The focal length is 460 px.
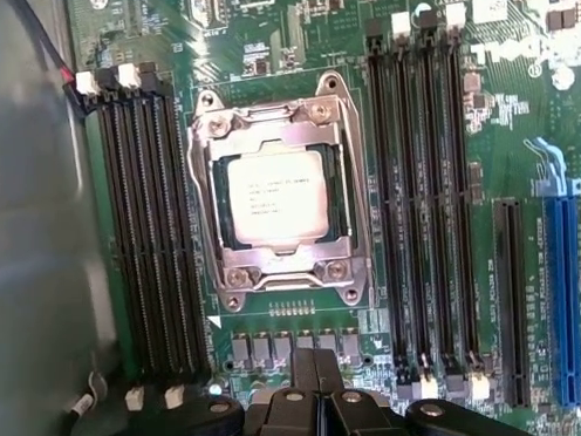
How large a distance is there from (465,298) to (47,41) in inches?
8.37

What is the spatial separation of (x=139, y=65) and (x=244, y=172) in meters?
0.072

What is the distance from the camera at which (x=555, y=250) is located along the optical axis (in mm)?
188

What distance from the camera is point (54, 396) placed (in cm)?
18.9

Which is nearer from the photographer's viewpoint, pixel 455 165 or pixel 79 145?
pixel 455 165

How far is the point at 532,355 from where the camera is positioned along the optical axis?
203 millimetres

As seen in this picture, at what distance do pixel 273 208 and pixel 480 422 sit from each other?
128 millimetres

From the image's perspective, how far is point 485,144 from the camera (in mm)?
198

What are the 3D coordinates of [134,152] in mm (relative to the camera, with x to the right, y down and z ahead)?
(-73, -30, 214)

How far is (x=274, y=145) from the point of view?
204mm

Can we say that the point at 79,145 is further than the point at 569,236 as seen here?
Yes

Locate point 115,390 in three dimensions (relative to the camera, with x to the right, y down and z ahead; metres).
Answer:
(-0.089, 0.087, 0.226)

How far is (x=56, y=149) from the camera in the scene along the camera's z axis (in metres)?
0.203

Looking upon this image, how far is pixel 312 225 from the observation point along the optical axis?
0.204 m

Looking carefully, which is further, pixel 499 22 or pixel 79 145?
pixel 79 145

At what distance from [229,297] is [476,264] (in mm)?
113

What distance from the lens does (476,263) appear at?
20.3cm

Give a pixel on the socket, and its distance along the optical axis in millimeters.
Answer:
[210, 138], 209 millimeters
